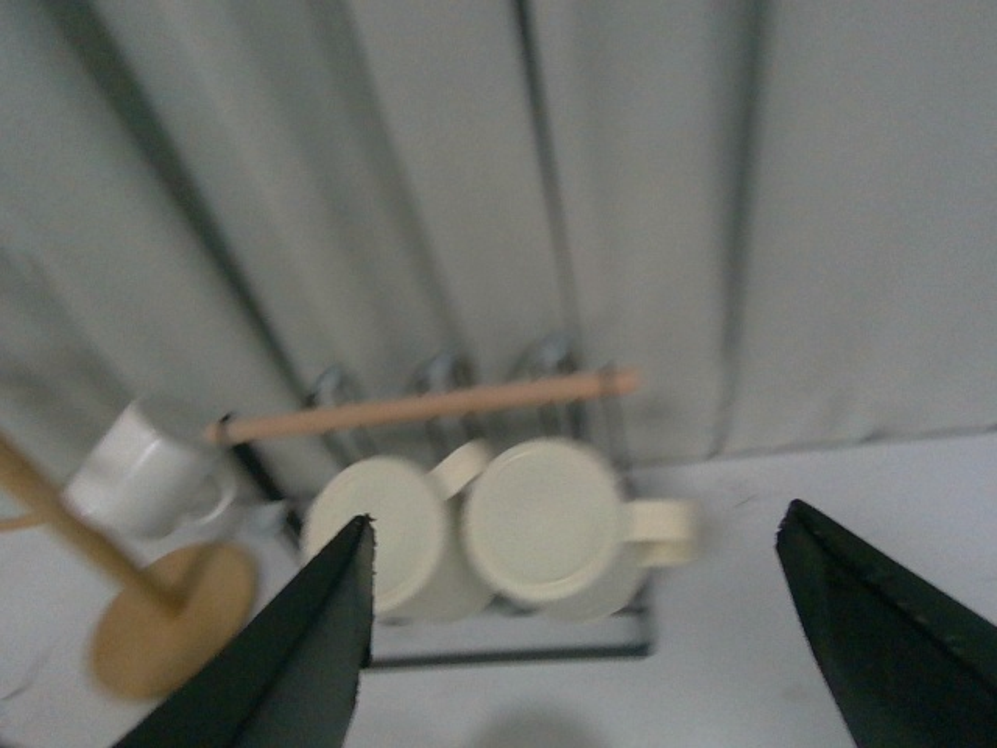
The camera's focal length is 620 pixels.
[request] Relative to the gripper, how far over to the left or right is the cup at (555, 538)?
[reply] right by 1.7 cm
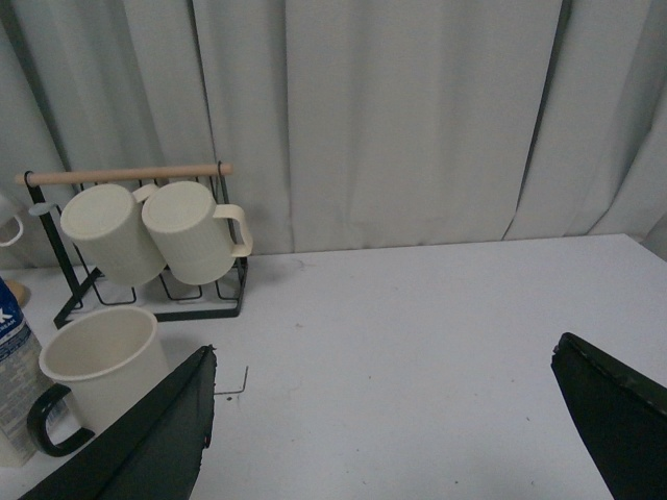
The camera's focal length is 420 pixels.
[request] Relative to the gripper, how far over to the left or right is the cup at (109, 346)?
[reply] left by 22.9 cm
